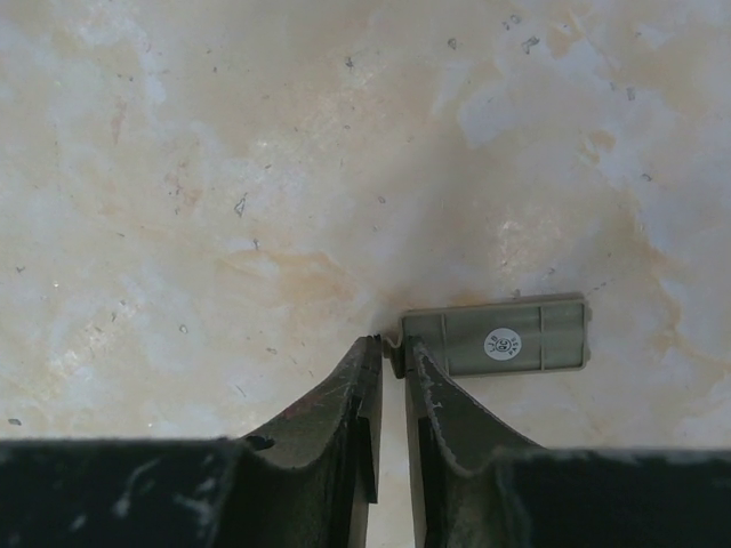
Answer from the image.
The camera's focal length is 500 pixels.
Query: What depth does the camera see point (x=99, y=296) at, in mm?
Result: It's roughly 160 mm from the lens.
Query: Check: point (x=408, y=183) nearer than 330 mm to camera? Answer yes or no.
Result: yes
Query: What depth does the camera see point (x=85, y=343) at, in mm?
Result: About 168 mm from the camera.
Query: Which is the more distant of point (x=300, y=27) and point (x=187, y=389)?
Result: Point (x=187, y=389) is farther.
Query: Point (x=99, y=296) to point (x=408, y=183), how far, in mm?
Result: That's roughly 103 mm.
Query: Give me the range from the camera to point (x=346, y=56). In mm, please.
Result: It's about 125 mm away.
Query: What distance is point (x=479, y=217) from the camera at, in mm?
Result: Around 136 mm.
